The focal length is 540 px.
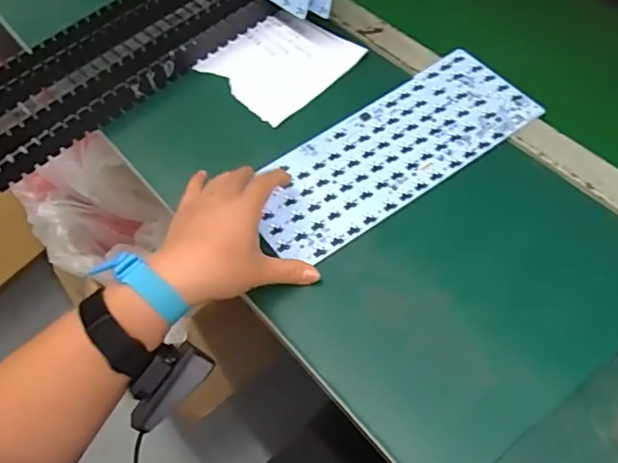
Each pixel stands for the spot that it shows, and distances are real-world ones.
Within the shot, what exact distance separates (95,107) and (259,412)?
743mm

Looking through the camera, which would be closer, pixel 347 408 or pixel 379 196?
pixel 347 408

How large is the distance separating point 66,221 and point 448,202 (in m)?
0.694

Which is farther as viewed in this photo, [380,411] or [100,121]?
[100,121]

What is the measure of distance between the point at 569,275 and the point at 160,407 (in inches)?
13.48

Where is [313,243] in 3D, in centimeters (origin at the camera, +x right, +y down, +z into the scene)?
(0.4, 1.0, 49.1)

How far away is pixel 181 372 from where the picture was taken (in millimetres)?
402

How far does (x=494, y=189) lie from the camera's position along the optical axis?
51.0cm

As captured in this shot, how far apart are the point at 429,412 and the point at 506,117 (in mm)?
309

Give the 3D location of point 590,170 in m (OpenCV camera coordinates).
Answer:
(0.266, -0.058, 0.516)

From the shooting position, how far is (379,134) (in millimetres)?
556

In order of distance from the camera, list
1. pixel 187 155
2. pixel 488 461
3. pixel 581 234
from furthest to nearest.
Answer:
pixel 187 155
pixel 581 234
pixel 488 461

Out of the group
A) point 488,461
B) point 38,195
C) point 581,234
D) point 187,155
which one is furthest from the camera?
point 38,195

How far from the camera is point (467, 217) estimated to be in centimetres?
49.8

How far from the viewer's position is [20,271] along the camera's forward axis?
1.209m

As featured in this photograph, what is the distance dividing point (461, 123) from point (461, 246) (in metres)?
0.145

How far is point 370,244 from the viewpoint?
0.491 m

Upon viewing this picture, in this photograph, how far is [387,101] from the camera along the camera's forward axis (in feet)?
1.901

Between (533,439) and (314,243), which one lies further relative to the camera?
(314,243)

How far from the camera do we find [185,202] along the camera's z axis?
1.557 ft

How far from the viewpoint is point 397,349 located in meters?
0.444

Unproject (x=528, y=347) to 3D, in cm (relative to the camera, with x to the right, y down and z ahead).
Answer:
(17.3, 9.1, 43.0)

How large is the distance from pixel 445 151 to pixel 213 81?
27.6cm
